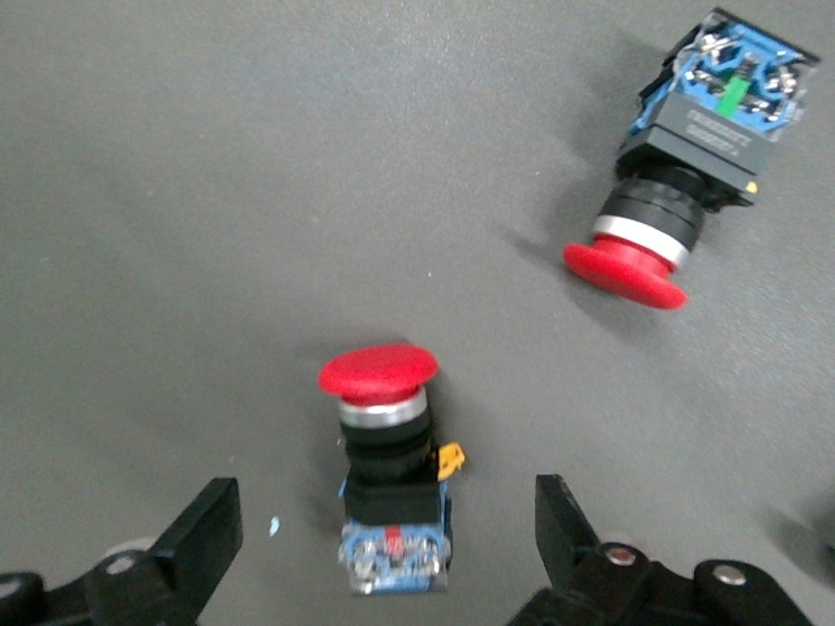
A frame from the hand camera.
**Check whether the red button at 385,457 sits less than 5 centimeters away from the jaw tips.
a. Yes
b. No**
a

